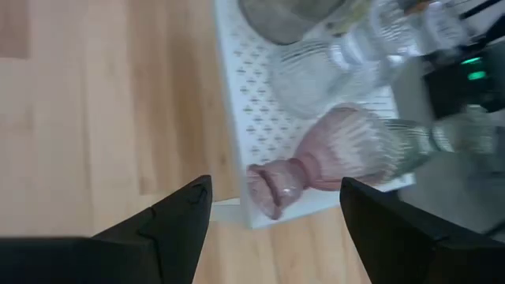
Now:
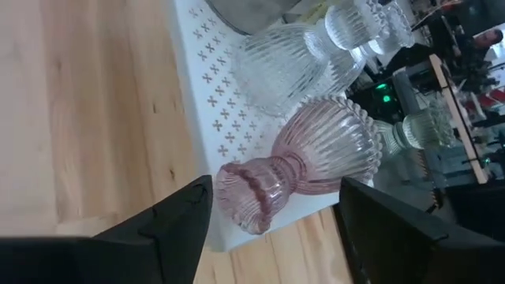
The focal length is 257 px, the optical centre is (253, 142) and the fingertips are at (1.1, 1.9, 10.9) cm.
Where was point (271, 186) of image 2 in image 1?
[284, 184]
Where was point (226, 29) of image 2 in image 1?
[263, 43]
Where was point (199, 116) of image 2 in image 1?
[235, 122]
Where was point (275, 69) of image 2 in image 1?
[304, 79]
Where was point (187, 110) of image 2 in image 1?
[227, 117]
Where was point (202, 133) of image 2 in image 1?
[237, 136]
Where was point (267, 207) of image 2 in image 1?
[279, 201]
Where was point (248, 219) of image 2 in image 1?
[268, 208]
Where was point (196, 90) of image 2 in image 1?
[235, 101]
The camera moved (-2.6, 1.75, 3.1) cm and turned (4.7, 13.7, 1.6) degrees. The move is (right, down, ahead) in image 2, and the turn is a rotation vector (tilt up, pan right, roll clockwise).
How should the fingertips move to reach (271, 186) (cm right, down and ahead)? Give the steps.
In image 1: (284, 184)
Lens distortion: small
Corrected for the turn = (284, 184) rotated by (-4.7, -13.7, -1.6) degrees = (224, 206)
Shift in x = 224 - 271 = -47 px
Pixels from centre = 224 - 253 = -29 px
Depth = (focal length * move right - pixels from centre * move ahead) / shift = (257 * (-2.6) - (-29) * 3.1) / (-47) = (-668.2 - (-89.9)) / (-47) = -578.3 / (-47) = 12.3 cm
Right of the camera = (x - centre x) * depth / focal length = (271 - 253) * 12.3 / 257 = 0.9 cm
Down from the camera = (y - centre y) * depth / focal length = (186 - 142) * 12.3 / 257 = 2.1 cm
From the fingertips = (right, down, depth) - fingertips = (0.9, 2.1, 12.3) - (1.1, 1.9, 10.9) = (-0.2, 0.2, 1.4) cm
Between the fingers? maybe
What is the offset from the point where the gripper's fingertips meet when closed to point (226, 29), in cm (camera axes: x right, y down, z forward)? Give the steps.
In image 1: (263, 43)
Lens distortion: small
Corrected for the turn = (263, 43) rotated by (-4.7, -13.7, -1.6) degrees = (199, 65)
Shift in y = 65 - 29 = 36 px
Pixels from centre = 65 - 142 = -77 px
Depth = (focal length * move down - pixels from centre * move ahead) / shift = (257 * 1.75 - (-77) * 3.1) / 36 = (449.75 - (-238.7)) / 36 = 688.45 / 36 = 19.1 cm
Right of the camera = (x - centre x) * depth / focal length = (226 - 253) * 19.1 / 257 = -2.0 cm
Down from the camera = (y - centre y) * depth / focal length = (29 - 142) * 19.1 / 257 = -8.4 cm
From the fingertips = (right, down, depth) - fingertips = (-2.0, -8.4, 19.1) - (1.1, 1.9, 10.9) = (-3.1, -10.3, 8.2) cm
Between the fingers? no
